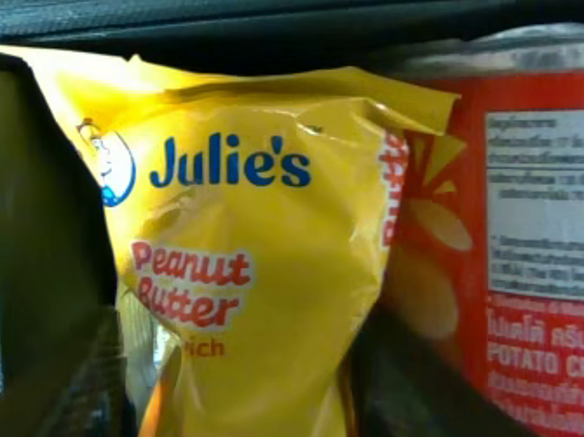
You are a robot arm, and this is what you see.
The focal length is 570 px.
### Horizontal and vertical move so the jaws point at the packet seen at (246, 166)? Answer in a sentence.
The move is 0 cm right and 4 cm up.

